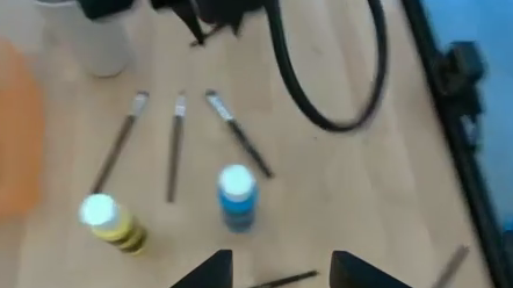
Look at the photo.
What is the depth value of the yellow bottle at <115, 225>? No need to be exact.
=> 307 mm
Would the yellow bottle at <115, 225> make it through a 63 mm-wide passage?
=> Yes
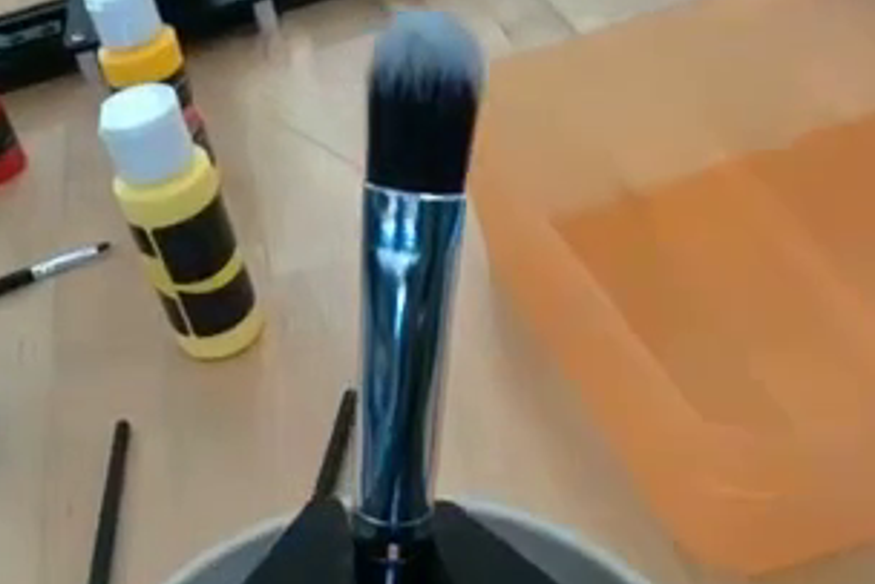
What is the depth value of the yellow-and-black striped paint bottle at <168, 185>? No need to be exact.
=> 302 mm
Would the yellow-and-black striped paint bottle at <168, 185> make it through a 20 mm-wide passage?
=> No
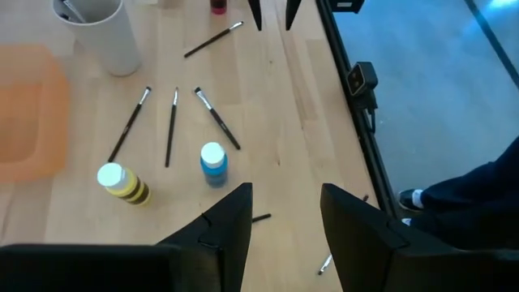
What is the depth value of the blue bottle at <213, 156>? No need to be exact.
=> 302 mm
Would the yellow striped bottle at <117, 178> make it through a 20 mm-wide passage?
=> No
